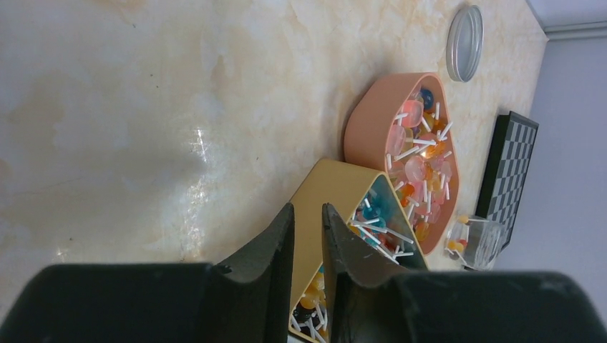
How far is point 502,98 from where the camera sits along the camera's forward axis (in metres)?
0.559

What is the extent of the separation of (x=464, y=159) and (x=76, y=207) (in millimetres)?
489

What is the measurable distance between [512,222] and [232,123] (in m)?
0.850

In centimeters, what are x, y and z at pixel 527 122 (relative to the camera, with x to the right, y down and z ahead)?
(47.5, -10.6, 66.3)

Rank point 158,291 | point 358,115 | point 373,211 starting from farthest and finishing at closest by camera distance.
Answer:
point 373,211 > point 358,115 > point 158,291

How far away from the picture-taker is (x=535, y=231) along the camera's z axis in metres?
0.801

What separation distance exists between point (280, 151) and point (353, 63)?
0.094 m

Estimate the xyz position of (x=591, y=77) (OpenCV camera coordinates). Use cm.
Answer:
(65.8, -21.9, 71.1)

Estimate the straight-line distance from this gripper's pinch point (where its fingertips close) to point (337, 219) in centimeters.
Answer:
3.1

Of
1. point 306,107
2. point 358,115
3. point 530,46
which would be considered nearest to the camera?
point 306,107

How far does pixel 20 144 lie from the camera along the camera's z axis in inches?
4.43

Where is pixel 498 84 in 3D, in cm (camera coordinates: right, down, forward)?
(32.4, -14.8, 52.2)

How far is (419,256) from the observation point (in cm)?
29.7

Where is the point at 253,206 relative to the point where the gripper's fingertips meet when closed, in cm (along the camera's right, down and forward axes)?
(-3.5, 0.3, 4.9)

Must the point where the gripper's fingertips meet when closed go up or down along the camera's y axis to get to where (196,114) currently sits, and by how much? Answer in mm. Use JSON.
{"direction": "up", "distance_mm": 48}

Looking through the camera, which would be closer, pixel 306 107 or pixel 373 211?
pixel 306 107

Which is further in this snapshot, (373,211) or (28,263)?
(373,211)

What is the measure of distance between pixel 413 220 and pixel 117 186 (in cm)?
26.9

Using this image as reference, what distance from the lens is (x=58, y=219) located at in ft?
0.412

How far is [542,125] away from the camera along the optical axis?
77.7 cm

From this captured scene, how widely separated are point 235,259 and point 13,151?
9.8 centimetres

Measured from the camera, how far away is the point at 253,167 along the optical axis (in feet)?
0.627

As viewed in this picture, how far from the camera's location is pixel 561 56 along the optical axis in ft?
2.443

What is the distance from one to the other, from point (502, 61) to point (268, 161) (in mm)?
496

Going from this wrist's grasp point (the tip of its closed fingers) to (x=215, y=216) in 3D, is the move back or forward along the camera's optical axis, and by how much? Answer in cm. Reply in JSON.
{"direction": "forward", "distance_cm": 3.0}

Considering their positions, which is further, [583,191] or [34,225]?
[583,191]

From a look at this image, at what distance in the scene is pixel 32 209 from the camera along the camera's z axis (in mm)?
119
